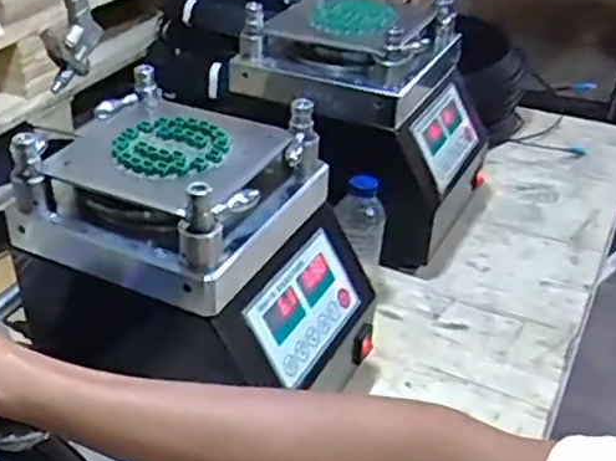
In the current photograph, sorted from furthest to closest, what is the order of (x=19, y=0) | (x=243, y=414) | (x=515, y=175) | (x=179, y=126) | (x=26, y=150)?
(x=515, y=175), (x=19, y=0), (x=179, y=126), (x=26, y=150), (x=243, y=414)

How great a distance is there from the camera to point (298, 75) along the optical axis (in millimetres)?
957

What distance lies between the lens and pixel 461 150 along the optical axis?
105.4 cm

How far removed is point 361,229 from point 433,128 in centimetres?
20.0

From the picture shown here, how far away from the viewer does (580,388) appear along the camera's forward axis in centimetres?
202.4

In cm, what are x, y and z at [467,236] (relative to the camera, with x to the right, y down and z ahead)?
(22.3, 1.0, 113.1)

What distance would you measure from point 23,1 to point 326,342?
0.734 meters

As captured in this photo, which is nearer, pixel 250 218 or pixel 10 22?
pixel 250 218

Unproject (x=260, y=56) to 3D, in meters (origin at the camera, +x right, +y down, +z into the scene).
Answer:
(-0.060, -0.216, 0.972)

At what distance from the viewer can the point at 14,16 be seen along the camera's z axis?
3.720ft

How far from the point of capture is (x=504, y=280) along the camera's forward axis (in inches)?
41.20

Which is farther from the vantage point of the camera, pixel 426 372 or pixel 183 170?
pixel 426 372

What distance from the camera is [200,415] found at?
0.396m

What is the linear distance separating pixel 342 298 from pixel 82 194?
27.3 centimetres

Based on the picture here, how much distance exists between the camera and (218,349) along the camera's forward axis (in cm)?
64.8

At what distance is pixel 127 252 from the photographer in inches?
24.60

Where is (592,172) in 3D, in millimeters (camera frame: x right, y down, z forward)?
(460, -93, 1334)

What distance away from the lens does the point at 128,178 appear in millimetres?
638

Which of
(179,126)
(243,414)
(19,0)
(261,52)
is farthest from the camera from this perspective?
(19,0)

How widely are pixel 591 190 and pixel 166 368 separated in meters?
0.835

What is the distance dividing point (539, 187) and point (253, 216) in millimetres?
745

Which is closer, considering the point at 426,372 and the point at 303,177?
the point at 303,177

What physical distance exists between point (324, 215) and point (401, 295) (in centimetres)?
26.3
